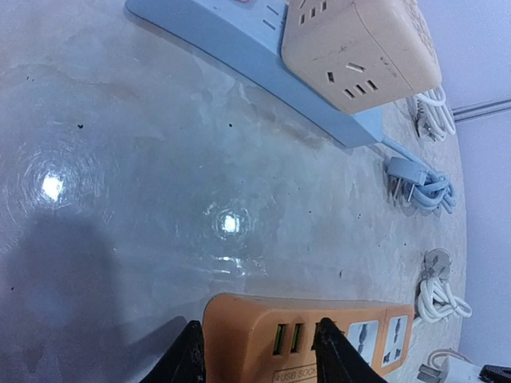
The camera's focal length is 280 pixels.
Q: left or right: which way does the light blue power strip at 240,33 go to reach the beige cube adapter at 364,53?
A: right
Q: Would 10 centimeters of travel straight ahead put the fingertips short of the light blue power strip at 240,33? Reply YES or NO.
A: NO
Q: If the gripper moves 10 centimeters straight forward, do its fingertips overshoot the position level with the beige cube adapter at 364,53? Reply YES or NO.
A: YES
